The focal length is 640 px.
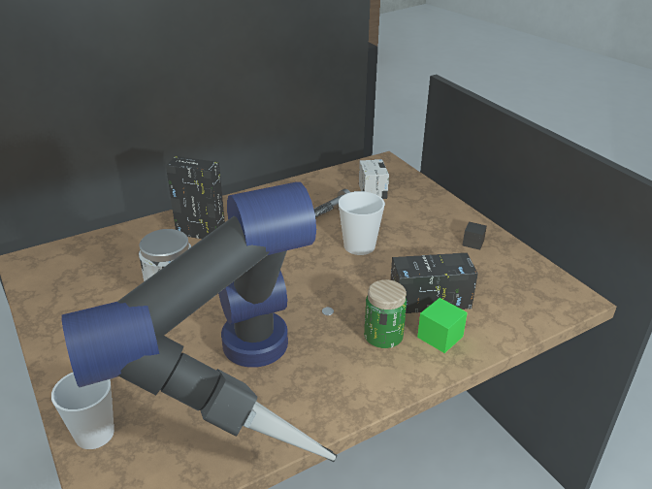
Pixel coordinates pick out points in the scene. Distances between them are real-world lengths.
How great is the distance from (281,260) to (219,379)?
0.185m

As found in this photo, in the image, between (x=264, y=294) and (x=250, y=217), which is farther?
(x=264, y=294)

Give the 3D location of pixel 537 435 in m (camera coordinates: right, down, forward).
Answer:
(0.528, 0.477, 1.602)

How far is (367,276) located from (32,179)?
71.5cm

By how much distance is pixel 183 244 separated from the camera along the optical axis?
1.065 meters

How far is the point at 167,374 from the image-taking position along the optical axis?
2.236 feet

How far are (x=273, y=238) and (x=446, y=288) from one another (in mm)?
434

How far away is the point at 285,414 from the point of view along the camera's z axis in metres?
0.915

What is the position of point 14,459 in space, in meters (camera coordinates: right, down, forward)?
(-0.787, 0.542, 1.631)

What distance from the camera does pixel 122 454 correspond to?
85.9 centimetres

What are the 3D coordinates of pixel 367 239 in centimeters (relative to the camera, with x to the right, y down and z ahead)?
(7.8, -1.0, 121.1)

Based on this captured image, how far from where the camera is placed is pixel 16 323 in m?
1.070

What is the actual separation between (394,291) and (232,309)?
0.822 ft

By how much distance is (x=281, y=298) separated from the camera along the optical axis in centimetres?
94.6

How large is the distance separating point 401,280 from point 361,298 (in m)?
0.104

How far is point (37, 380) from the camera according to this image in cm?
96.6

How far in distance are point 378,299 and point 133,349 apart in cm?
41.6

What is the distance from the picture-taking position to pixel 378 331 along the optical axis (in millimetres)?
1001

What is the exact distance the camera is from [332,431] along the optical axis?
2.926ft
